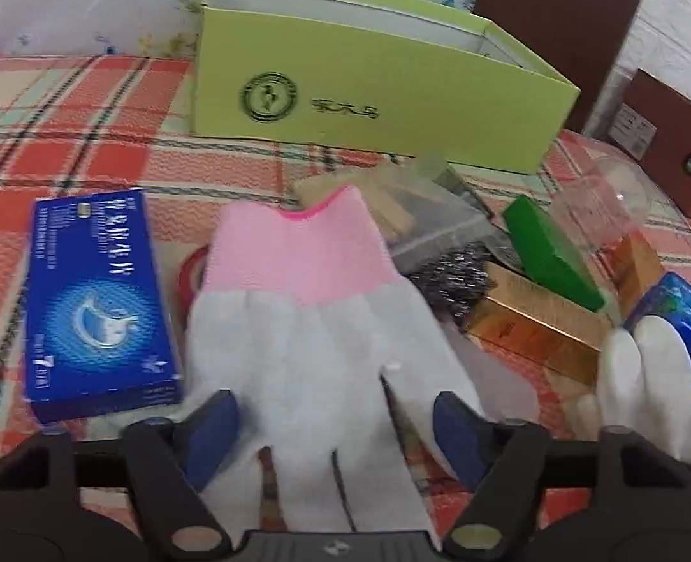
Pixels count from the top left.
The vector from the pink-cuffed glove at pixel <304, 312> to the open lime-green box at pixel <375, 83> has a length of eighteen centimetres.
Looking at the flat blue box at pixel <101, 300> and the open lime-green box at pixel <375, 83>, the camera sits closer to the flat blue box.
The pink-cuffed glove at pixel <304, 312> is at a depth of seventeen centimetres.
Looking through the camera, pixel <260, 147> is about twenty-nine centimetres away.
The depth of pixel <4, 11> exceeds that of pixel <74, 550> by twenty-six centimetres.
Pixel <667, 209> sits deeper in the scene than pixel <20, 27>, by ten centimetres.
